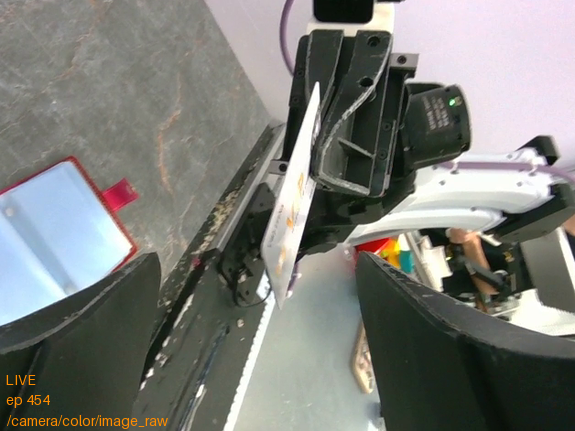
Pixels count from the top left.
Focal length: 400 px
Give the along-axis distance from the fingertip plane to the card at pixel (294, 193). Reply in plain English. Something like 0.032 m.
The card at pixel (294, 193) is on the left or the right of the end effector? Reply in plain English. That's right.
